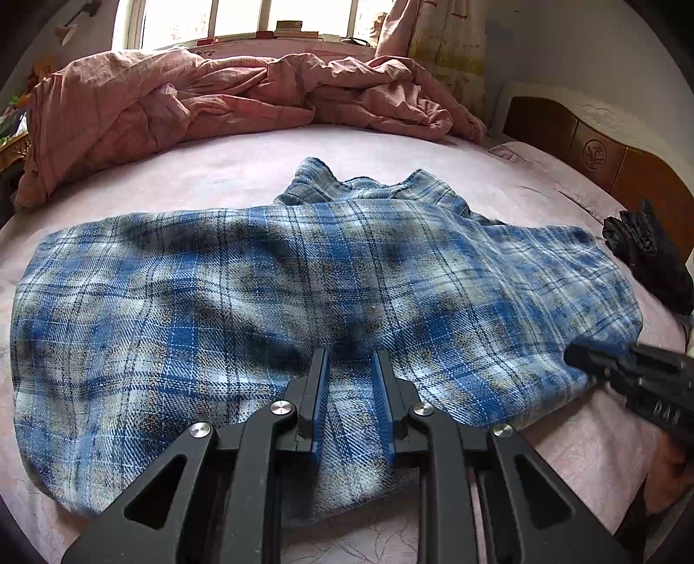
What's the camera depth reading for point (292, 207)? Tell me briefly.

Point (292, 207) sits about 6.2 inches away.

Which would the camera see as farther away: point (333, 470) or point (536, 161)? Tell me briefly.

Point (536, 161) is farther.

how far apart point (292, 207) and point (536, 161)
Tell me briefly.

Roughly 40.1 inches in a straight line.

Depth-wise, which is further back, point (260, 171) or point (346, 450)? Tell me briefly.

Point (260, 171), I'd say.

